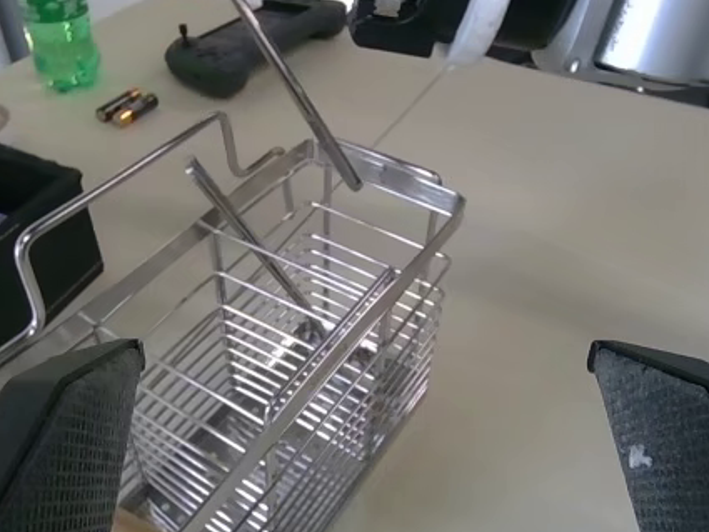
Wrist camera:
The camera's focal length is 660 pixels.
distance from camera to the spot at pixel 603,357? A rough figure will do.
102 millimetres
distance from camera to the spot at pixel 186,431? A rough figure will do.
326 millimetres
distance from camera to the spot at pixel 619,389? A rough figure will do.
97 millimetres
